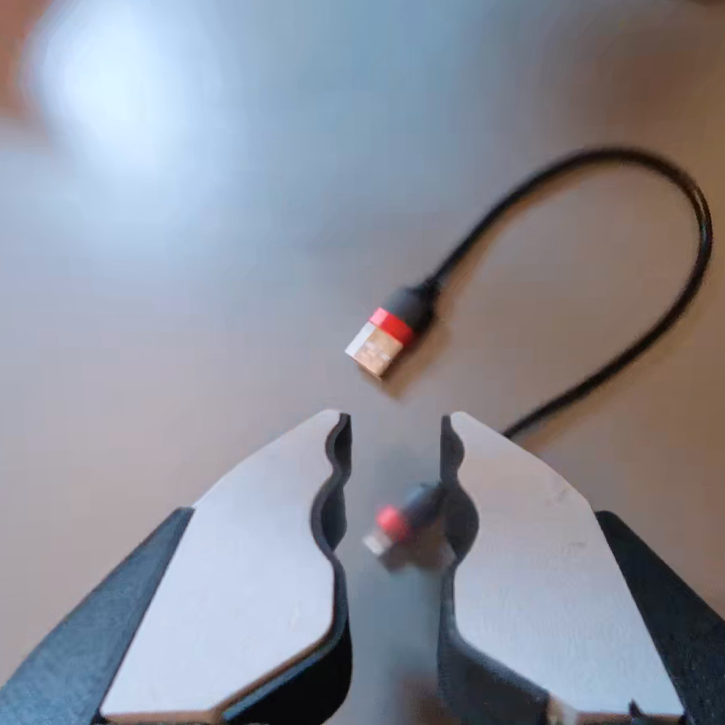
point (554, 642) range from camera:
6.4 cm
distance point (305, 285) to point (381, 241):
2.9 cm
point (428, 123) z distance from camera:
19.8 cm
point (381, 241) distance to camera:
18.7 cm
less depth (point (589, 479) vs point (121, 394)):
Point (589, 479)
